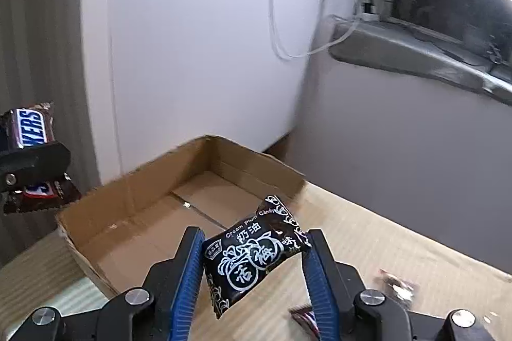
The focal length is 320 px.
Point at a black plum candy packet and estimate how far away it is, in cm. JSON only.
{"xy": [241, 256], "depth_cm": 10.4}
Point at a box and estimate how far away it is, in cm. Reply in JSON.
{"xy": [210, 182], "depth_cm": 44.4}
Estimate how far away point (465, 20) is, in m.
1.07
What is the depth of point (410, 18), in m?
1.24
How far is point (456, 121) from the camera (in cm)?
65.8
